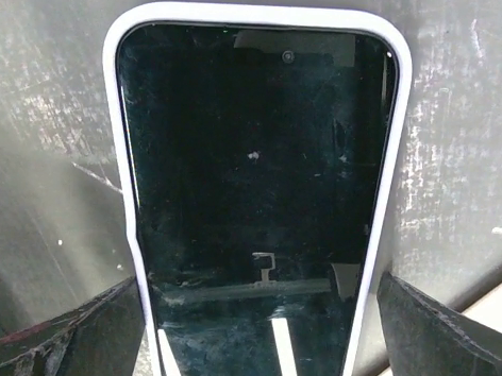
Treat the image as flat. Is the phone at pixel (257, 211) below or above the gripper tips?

above

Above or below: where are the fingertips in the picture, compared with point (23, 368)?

above

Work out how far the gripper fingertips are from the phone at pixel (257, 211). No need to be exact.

0.04 m

